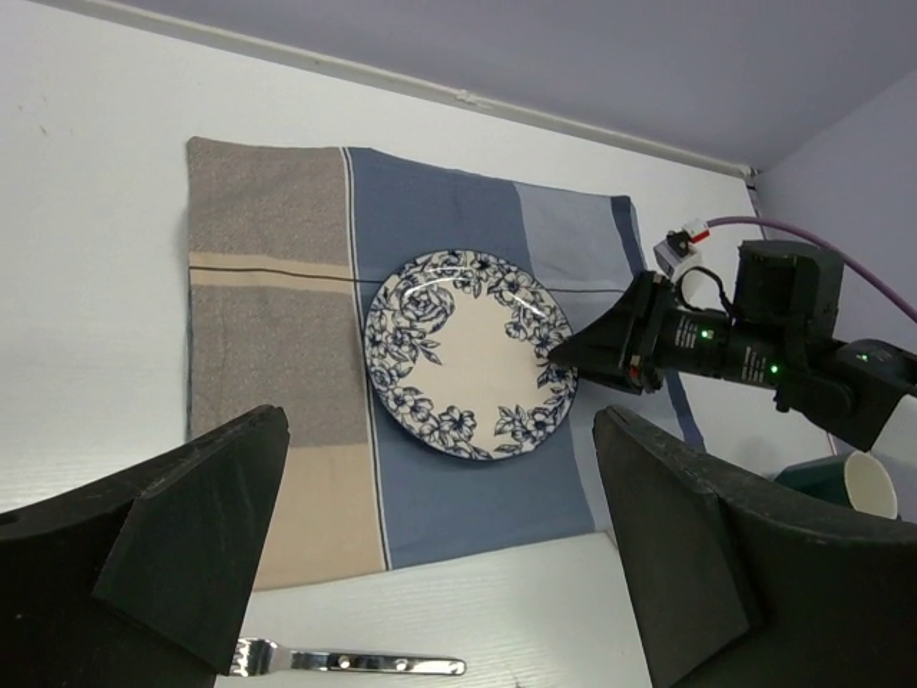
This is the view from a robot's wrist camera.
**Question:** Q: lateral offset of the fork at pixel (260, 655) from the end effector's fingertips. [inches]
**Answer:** Just about 5.5 inches to the left.

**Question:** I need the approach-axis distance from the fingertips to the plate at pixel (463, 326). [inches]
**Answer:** Roughly 11.5 inches ahead of the tips.

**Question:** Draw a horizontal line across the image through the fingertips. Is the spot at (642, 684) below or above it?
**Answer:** In the image, the spot at (642, 684) is below the fingertips.

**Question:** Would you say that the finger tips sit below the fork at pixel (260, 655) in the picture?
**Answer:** No.

